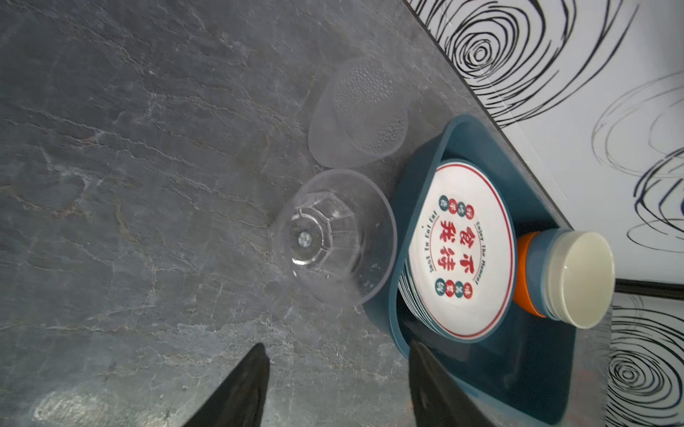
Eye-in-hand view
Q: would 100 millimetres of forward travel leave the gripper short of the top plate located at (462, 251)
(yes/no)
A: Yes
Q: Based on this wrist cam shot, is the top plate left of where the TCP is now? (yes/no)
A: No
